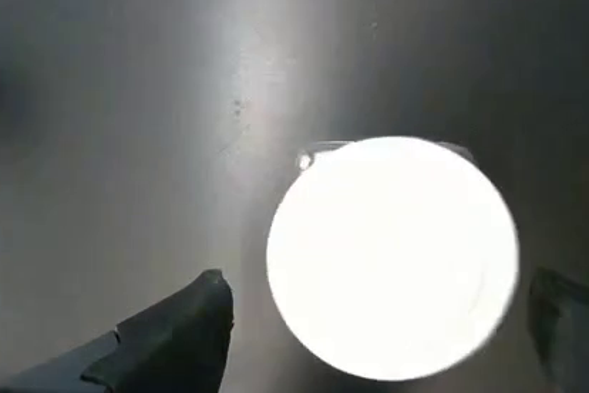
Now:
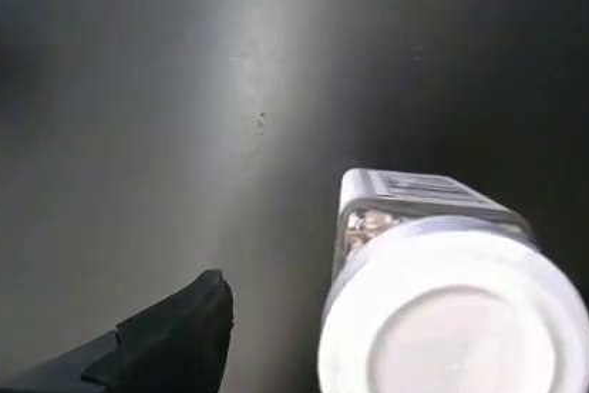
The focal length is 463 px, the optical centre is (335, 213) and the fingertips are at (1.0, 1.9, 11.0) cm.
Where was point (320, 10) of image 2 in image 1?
[287, 1]
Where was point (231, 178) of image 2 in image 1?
[219, 171]
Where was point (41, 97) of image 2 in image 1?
[38, 111]
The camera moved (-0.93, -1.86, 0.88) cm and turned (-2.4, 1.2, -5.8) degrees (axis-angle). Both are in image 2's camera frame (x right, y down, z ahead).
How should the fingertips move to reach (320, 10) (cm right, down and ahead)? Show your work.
Same point in image 1: (287, 1)
Lens distortion: small
Without the rotation = (287, 1) rotated by (2.4, -1.2, 5.8) degrees = (299, -28)
Parallax in y = -28 - 10 = -38 px
Pixels from centre = -28 - 213 = -241 px
Depth = (focal length × move down - pixels from centre × move ahead) / parallax = (463 × (-1.86) - (-241) × 0.88) / (-38) = (-861.18 - (-212.08)) / (-38) = -649.1 / (-38) = 17.1 cm
Right of the camera = (x - centre x) × depth / focal length = (320 - 335) × 17.1 / 463 = -0.6 cm
Down from the camera = (y - centre y) × depth / focal length = (10 - 213) × 17.1 / 463 = -7.5 cm
Offset = (right, down, depth) - fingertips = (-0.6, -7.5, 17.1) - (1.0, 1.9, 11.0) = (-1.6, -9.4, 6.1) cm
Between the fingers? no
